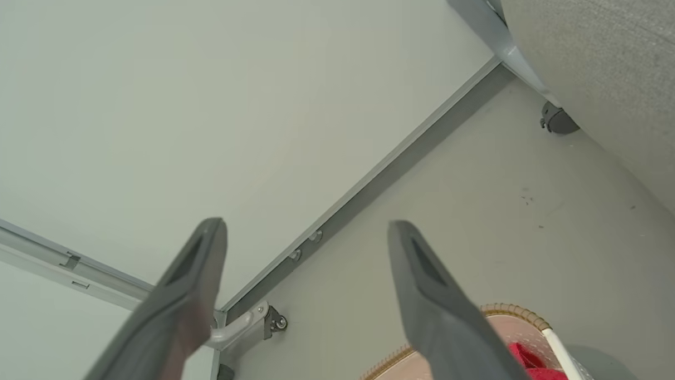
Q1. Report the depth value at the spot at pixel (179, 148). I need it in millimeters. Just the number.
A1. 812

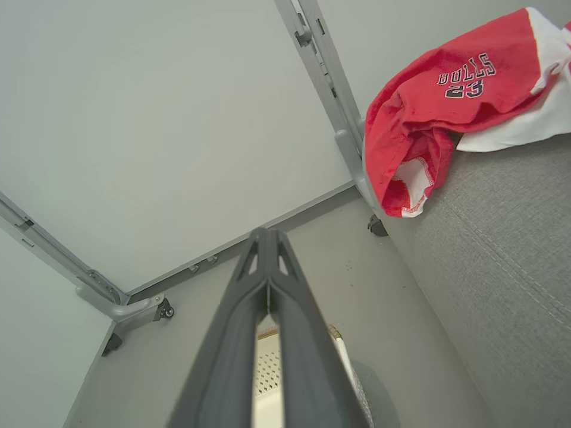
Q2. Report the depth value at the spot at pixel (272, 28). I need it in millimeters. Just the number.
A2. 673

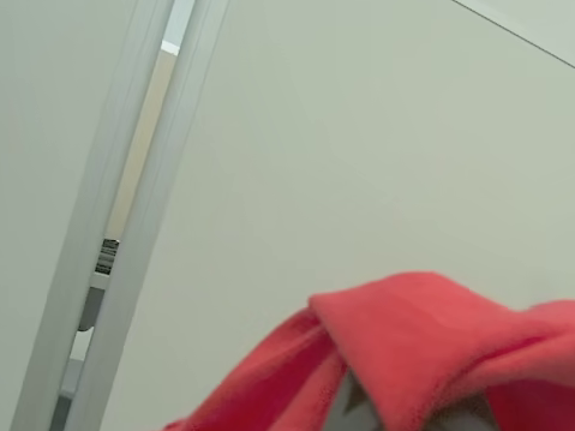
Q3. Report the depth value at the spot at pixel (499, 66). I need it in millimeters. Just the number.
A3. 840

